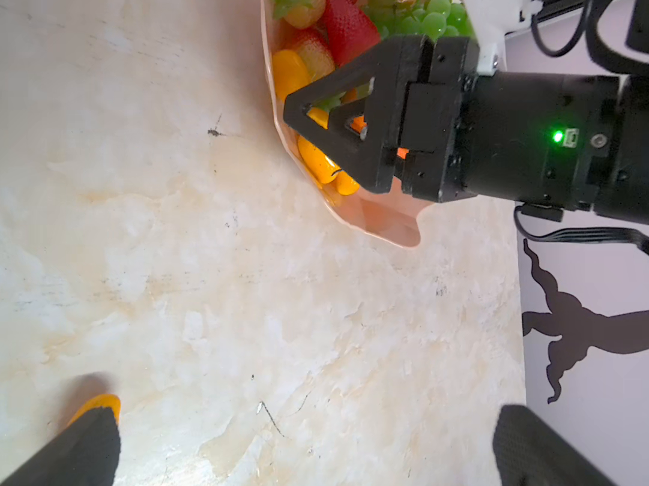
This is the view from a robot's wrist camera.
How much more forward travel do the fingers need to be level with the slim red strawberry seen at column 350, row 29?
9.7 in
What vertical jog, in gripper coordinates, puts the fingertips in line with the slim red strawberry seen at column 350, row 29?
2.5 in up
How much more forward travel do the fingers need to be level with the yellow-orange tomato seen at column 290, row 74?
8.3 in
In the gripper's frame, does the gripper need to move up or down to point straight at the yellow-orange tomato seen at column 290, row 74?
Up
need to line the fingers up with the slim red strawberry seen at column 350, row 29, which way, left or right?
Right
